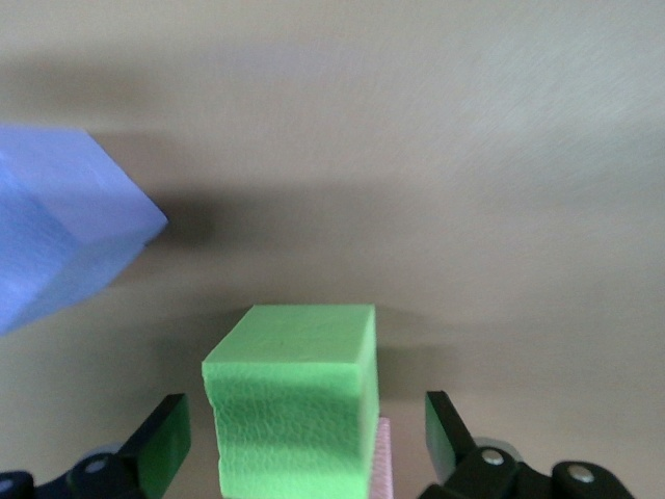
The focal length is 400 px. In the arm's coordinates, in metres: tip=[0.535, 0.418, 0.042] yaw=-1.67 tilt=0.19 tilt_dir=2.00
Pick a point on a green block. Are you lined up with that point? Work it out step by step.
Green block: pixel (292, 385)
Where the gripper would land: (308, 397)
Gap right in the picture: about 0.000 m
Gap up in the picture: about 0.018 m
Picture right, in the arm's axes = (cos(yaw), sin(yaw)) = (cos(-1.67), sin(-1.67)) = (-0.099, -0.995)
Picture up, in the arm's axes = (-sin(yaw), cos(yaw)) = (0.995, -0.099)
Move = gap right * picture right + gap up * picture up = 0.000 * (-0.099, -0.995) + 0.018 * (0.995, -0.099) = (0.018, -0.002) m
Goal = tip + move = (0.535, 0.418) + (0.018, -0.002) = (0.553, 0.416) m
Distance to move = sqrt(0.018^2 + (-0.002)^2) = 0.018 m
Lined up (within 0.02 m)? 0.018 < 0.02, so yes
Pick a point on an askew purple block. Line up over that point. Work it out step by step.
Askew purple block: pixel (77, 220)
Where the gripper would land: (308, 397)
Gap right in the picture: about -0.085 m
Gap up in the picture: about 0.073 m
Picture right, in the arm's axes = (cos(yaw), sin(yaw)) = (cos(-1.67), sin(-1.67)) = (-0.099, -0.995)
Picture up, in the arm's axes = (-sin(yaw), cos(yaw)) = (0.995, -0.099)
Move = gap right * picture right + gap up * picture up = -0.085 * (-0.099, -0.995) + 0.073 * (0.995, -0.099) = (0.081, 0.077) m
Goal = tip + move = (0.535, 0.418) + (0.081, 0.077) = (0.616, 0.495) m
Distance to move = sqrt(0.081^2 + 0.077^2) = 0.112 m
Lined up to begin with (within 0.02 m)? 0.112 >= 0.02, so no
